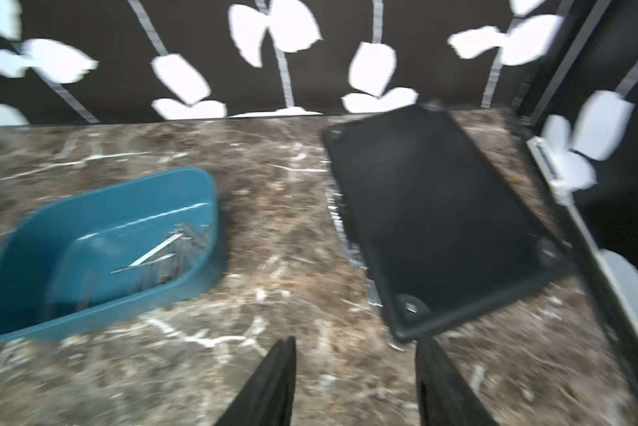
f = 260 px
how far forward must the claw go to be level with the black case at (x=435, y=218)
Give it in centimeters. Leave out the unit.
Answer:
20.2
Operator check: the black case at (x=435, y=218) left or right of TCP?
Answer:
right
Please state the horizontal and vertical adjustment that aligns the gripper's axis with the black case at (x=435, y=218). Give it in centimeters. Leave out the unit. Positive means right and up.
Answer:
9.4, -6.8
